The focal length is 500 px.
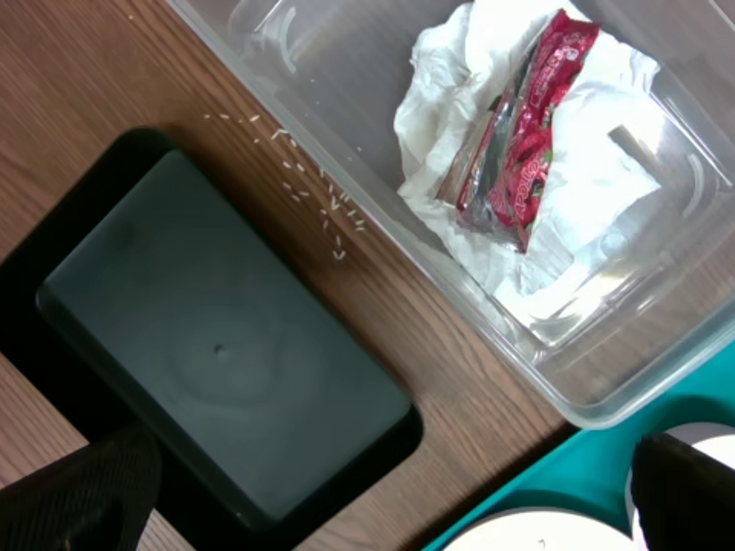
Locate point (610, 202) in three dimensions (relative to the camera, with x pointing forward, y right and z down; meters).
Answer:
(0.303, 0.153, -0.046)

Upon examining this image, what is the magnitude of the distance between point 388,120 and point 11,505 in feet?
0.98

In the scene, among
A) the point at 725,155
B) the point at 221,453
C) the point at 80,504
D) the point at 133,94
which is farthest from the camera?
the point at 221,453

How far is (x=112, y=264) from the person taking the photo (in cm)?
37.1

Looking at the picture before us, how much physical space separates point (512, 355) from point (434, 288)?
0.312 ft

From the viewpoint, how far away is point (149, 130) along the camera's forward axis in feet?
1.16

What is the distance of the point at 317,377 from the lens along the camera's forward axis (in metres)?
0.36

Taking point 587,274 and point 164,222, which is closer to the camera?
point 587,274

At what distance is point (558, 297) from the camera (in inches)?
12.73

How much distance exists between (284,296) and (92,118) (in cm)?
18.3

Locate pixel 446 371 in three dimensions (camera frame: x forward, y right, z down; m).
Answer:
(0.350, 0.056, 0.068)

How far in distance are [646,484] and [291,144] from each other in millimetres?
303

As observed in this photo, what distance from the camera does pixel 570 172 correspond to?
0.30 m

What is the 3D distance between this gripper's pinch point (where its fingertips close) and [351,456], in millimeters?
289

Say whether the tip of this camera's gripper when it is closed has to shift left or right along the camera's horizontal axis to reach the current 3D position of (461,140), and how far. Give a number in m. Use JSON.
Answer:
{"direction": "right", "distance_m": 0.046}

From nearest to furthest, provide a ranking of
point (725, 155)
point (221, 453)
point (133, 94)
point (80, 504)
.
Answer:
point (80, 504)
point (725, 155)
point (133, 94)
point (221, 453)

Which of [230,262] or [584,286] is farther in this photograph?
[230,262]

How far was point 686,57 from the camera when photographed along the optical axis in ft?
0.92

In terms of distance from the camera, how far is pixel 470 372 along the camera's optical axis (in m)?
0.35

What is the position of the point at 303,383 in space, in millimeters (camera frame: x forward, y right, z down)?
(363, -45, 78)

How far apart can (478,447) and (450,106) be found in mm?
235

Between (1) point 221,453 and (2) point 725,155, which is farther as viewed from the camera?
(1) point 221,453

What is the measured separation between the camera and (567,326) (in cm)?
33.1

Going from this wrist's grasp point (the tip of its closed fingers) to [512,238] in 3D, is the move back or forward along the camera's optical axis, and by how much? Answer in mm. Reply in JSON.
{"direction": "forward", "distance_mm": 182}

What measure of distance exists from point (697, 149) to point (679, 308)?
10.4 cm

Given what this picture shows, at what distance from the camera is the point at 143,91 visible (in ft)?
1.15

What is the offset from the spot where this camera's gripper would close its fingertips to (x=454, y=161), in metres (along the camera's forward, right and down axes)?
(0.172, 0.042, -0.096)
